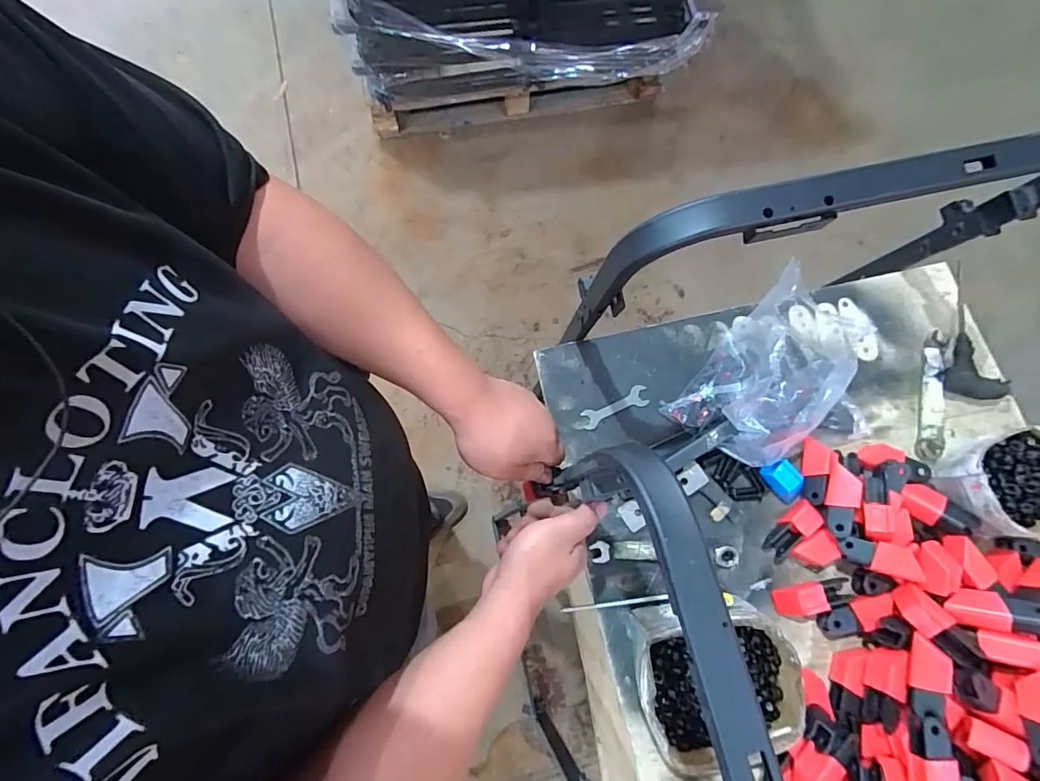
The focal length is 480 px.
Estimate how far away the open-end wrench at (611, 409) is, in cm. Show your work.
Opposite edges: (574, 422), (645, 390)
True span across the line of sight ~ 10.5 cm
Apparent span = sqrt((645 - 574)**2 + (422 - 390)**2) = 78 px
Depth = focal length * true span / apparent span = 480 * 10.5 / 78 = 64.6 cm
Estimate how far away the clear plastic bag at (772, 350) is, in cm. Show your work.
Opposite edges: (799, 267), (667, 418)
True span across the line of sight ~ 25.9 cm
Apparent span = sqrt((799 - 667)**2 + (418 - 267)**2) = 201 px
Depth = focal length * true span / apparent span = 480 * 25.9 / 201 = 61.9 cm
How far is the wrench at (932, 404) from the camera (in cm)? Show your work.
Opposite edges: (933, 331), (933, 463)
True span across the line of sight ~ 18.0 cm
Apparent span = 463 - 331 = 132 px
Depth = focal length * true span / apparent span = 480 * 18.0 / 132 = 65.5 cm
